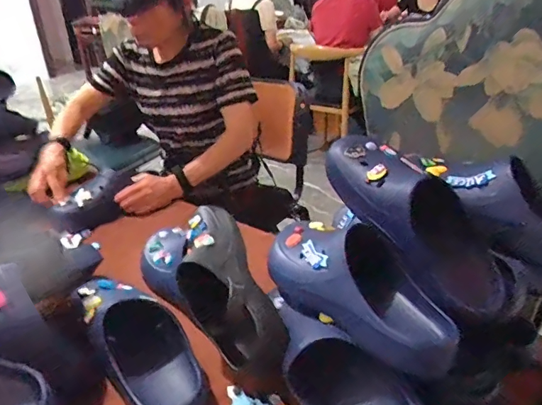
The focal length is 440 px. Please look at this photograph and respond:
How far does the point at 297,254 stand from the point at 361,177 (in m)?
0.132

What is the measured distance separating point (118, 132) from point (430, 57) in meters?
1.598

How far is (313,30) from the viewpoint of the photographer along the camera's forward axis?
2.551 meters

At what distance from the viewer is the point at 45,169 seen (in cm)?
97.1

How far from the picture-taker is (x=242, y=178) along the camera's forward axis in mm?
1386

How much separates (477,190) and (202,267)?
384 mm

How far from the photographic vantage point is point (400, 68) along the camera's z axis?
0.740 meters

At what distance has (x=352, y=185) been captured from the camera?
1.913 feet

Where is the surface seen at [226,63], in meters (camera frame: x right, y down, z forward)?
(-0.106, -0.334, 1.061)

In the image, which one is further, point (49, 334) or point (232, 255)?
point (232, 255)

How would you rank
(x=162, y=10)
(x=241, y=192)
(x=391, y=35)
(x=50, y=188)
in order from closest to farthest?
(x=391, y=35)
(x=50, y=188)
(x=162, y=10)
(x=241, y=192)

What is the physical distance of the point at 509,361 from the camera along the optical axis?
0.573m

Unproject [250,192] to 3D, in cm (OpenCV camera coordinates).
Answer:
(-6.4, -3.0, 140.4)

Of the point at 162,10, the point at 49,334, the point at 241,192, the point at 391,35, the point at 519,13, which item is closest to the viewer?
the point at 49,334

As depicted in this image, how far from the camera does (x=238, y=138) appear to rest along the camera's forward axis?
1157mm

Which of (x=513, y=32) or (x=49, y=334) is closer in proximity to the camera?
(x=49, y=334)

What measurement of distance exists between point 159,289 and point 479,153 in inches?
21.91

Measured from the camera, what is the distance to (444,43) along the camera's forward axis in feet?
2.235

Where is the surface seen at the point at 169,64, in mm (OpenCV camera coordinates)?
(-267, -364, 1170)

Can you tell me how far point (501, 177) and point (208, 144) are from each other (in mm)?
784

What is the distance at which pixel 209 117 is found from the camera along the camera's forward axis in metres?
1.147

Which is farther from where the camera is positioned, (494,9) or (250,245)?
(250,245)

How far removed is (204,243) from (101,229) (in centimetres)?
47.0
